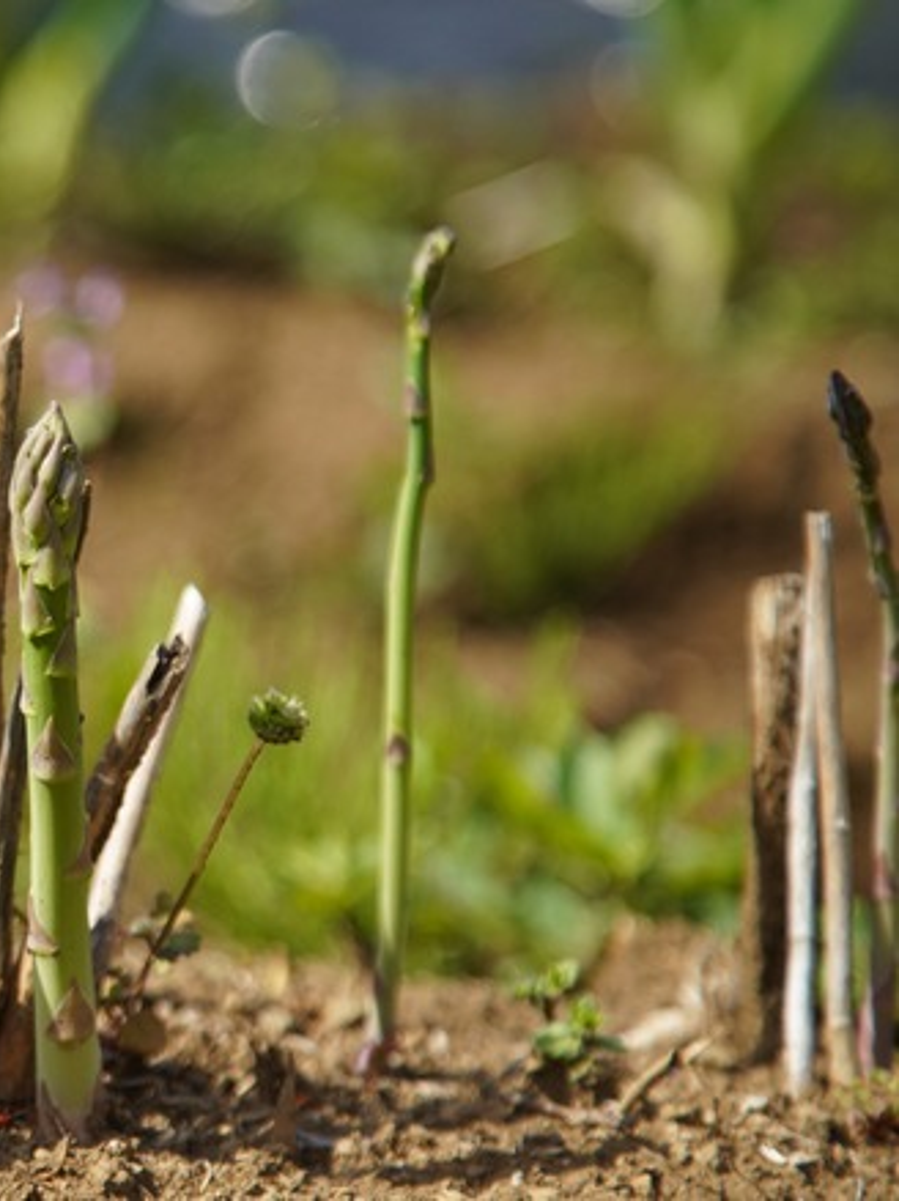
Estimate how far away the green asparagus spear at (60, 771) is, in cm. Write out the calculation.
Endpoints: (46, 411), (64, 1137)
Actual size ≈ 16.1 cm
Size in pixels = √((64 - 46)² + (1137 - 411)²) = 726 px
Focal length ≈ 8060 px
Depth = focal length · actual size / size in pixels = 8060 · 16.1 / 726 = 178.7 cm
